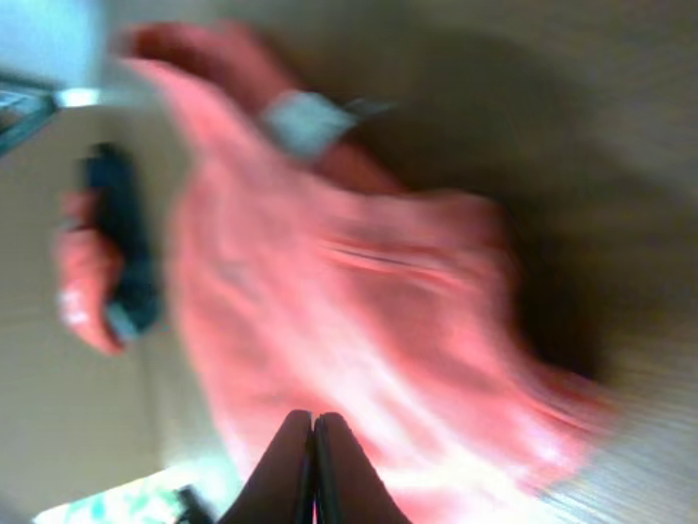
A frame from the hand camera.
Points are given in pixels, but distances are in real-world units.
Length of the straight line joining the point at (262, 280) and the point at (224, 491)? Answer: 378mm
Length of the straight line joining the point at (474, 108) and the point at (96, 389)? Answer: 1017mm
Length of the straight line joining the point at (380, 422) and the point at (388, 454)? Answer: 13mm
